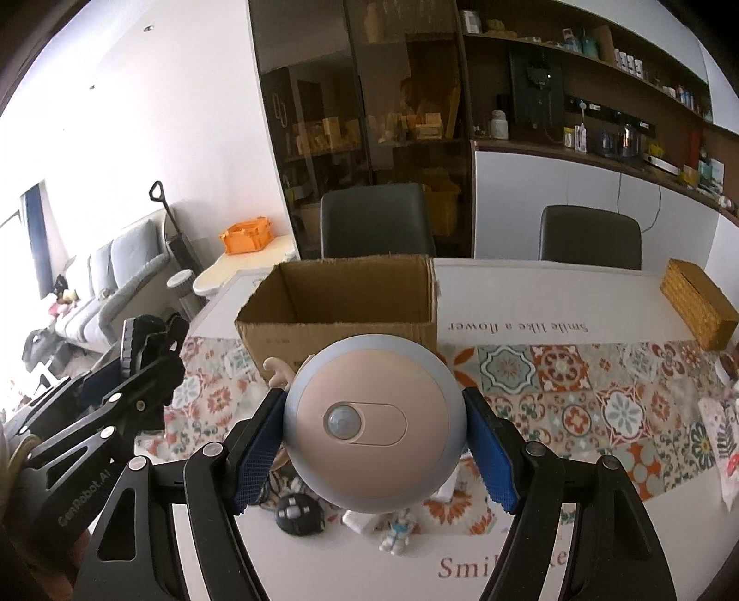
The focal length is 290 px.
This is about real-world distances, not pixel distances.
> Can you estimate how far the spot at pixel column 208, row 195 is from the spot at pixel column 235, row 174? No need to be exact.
Around 29 centimetres.
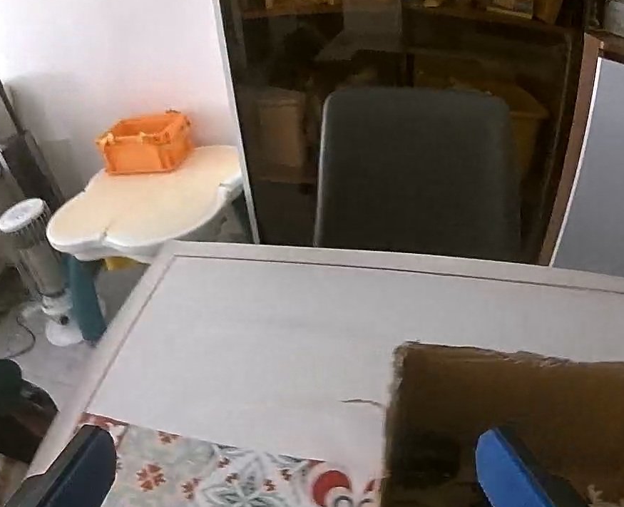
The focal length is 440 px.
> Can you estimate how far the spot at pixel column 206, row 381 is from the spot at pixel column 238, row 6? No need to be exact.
Around 90 centimetres.
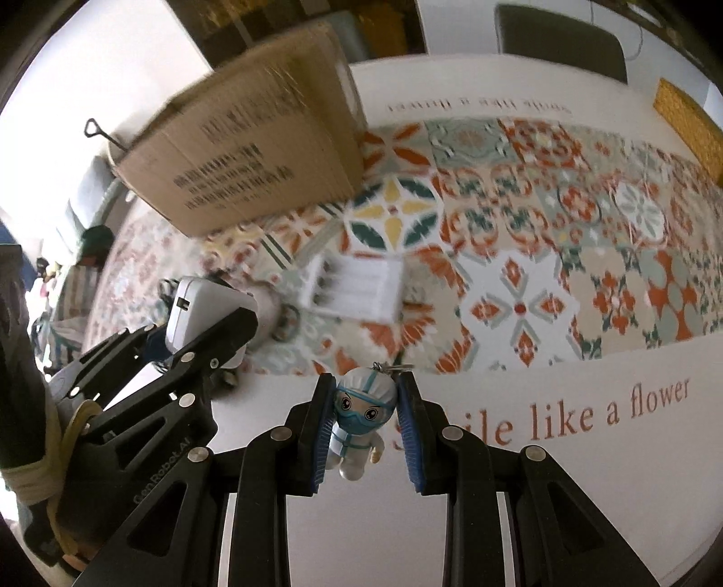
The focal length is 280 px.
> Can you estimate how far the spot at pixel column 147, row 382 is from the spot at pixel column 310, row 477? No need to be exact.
Around 30 centimetres.
